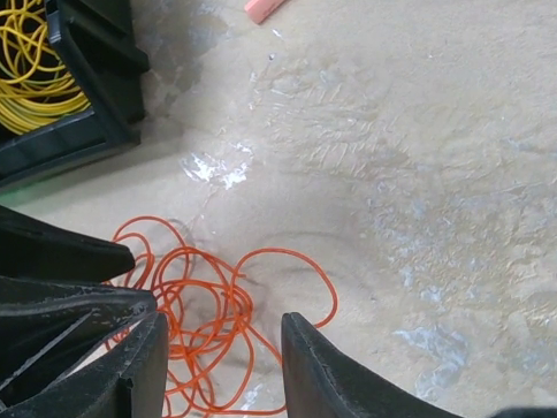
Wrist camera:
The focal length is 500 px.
Using the black bin at (5, 158) as the anchor, which vertical direction in the image is the pink-tipped marker at (261, 12)? Select up or down.
1: up 2: down
1
Would a rightward motion of the gripper carry it away from the black bin at (5, 158)?
1: No 2: Yes
2
Which side of the pink-tipped marker at (261, 12) is the black bin at (5, 158) on in the image, left or right?
1: left 2: right
1
